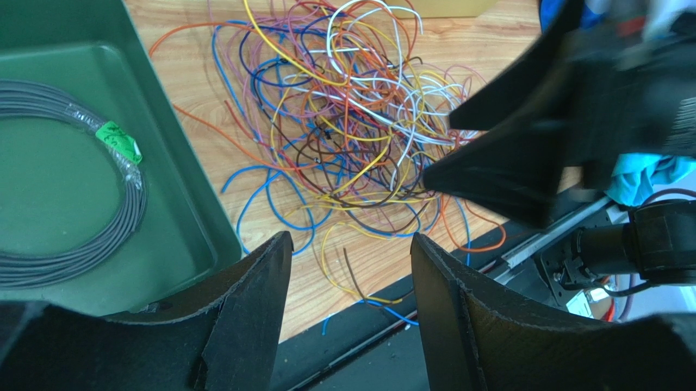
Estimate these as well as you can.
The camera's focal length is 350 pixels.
What's the depth to the spot at <578, 276>?

44.4 centimeters

For this image, determine the depth of the grey coil at <135, 216>.

22.2 centimeters

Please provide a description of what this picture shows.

The picture shows a tangled pile of multicoloured wires on a wooden surface beside a green tray holding a coil of grey cable, with dark gripper fingers in the foreground and a blurred black object at the right.

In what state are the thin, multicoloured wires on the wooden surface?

They are loose and tangled together in a messy heap.

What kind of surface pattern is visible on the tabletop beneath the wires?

The tabletop has a light wood-grain pattern.

Estimate how far from the lens the green tray at <175, 179> is.

24.8 centimeters

